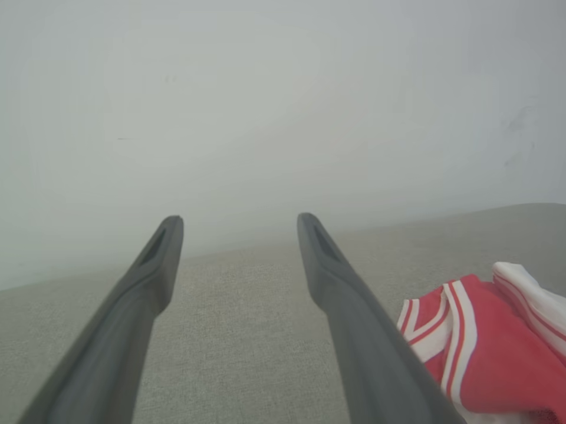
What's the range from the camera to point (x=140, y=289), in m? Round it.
About 0.07m from the camera.
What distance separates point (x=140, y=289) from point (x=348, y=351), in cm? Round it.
They're about 5cm apart.
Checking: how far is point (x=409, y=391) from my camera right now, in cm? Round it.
Somewhere near 5cm.
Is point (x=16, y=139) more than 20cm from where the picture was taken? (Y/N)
Y
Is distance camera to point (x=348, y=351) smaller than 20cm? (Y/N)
Y
